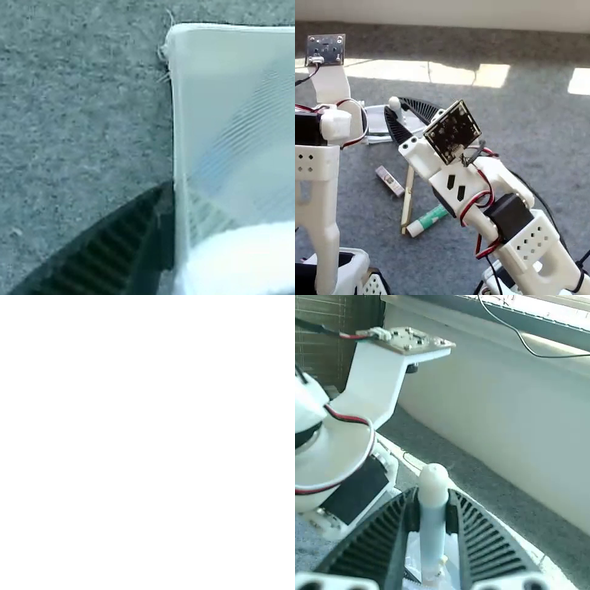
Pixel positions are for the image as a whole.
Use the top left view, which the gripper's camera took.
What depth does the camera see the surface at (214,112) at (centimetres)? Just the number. 25.9
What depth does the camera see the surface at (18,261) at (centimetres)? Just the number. 28.5
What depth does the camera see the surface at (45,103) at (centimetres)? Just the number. 28.4
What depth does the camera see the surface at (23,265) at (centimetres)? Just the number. 28.5
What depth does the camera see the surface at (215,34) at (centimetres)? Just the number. 27.4
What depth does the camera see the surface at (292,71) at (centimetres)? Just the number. 26.3
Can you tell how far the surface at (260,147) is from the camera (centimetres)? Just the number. 25.4
